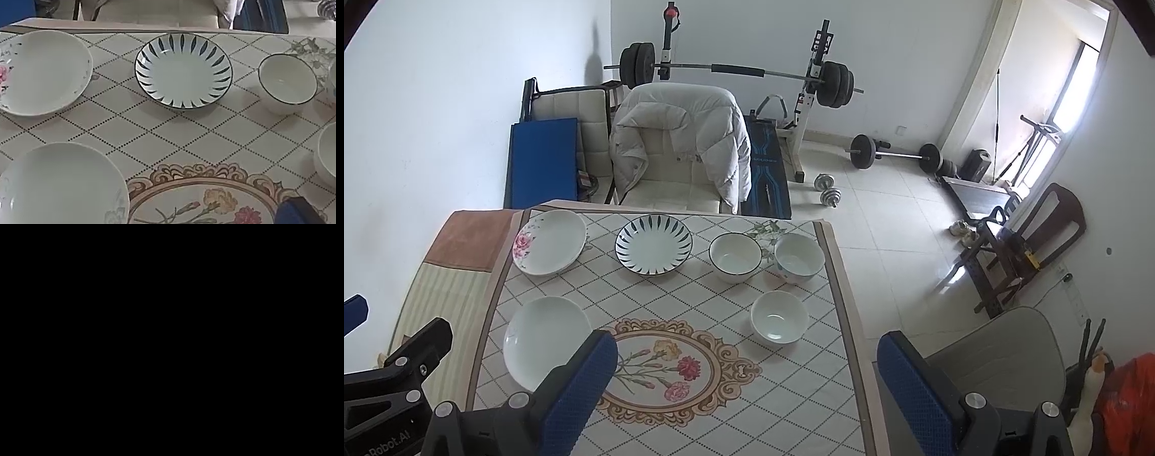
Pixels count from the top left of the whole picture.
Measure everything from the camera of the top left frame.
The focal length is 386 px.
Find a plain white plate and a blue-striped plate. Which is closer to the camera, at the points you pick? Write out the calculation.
Plain white plate: pixel (60, 205), depth: about 57.4 cm
Blue-striped plate: pixel (183, 70), depth: about 72.7 cm
Comparison: 57.4 < 72.7
Closer: plain white plate
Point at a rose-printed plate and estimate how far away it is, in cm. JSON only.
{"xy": [39, 72], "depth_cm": 74.2}
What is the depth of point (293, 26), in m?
1.804
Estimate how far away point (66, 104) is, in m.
0.671
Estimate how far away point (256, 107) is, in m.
0.667
